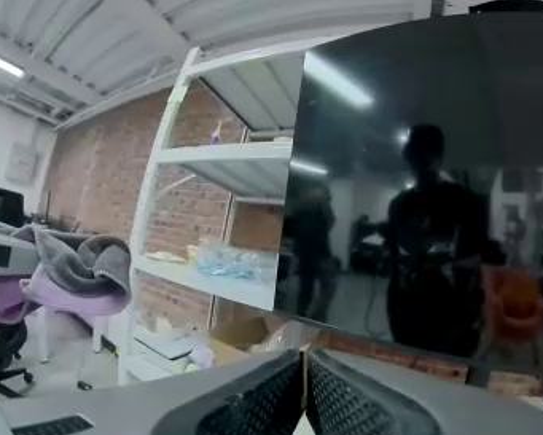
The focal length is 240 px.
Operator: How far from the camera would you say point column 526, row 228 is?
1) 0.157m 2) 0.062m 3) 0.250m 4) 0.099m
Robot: 3)
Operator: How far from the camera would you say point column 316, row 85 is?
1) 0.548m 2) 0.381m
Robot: 1)
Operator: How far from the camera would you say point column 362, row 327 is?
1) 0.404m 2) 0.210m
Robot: 1)
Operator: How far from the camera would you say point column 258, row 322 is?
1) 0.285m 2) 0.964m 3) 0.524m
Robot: 2)
